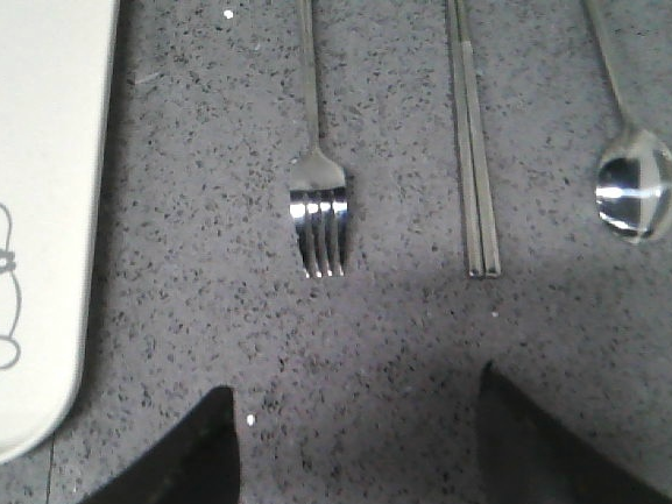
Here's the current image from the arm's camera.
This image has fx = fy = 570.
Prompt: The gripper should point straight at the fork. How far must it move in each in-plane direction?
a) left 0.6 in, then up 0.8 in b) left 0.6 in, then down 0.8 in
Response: a)

